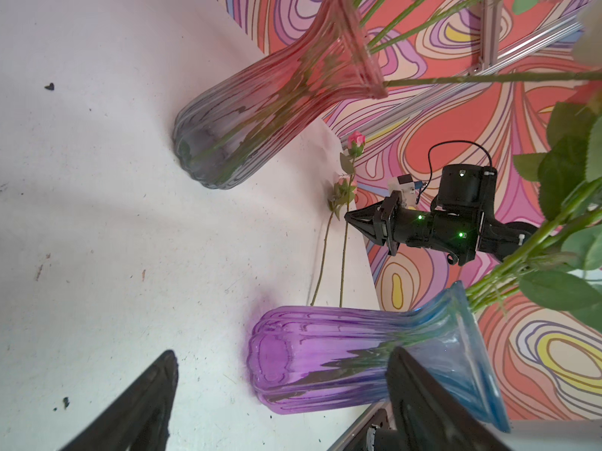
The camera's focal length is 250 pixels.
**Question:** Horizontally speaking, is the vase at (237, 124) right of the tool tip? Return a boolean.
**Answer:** False

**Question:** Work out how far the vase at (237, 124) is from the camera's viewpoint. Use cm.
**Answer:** 25.0 cm

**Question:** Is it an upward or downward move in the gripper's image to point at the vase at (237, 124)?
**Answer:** Up

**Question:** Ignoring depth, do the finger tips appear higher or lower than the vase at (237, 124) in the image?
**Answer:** Lower

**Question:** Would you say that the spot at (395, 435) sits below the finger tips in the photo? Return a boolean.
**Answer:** True

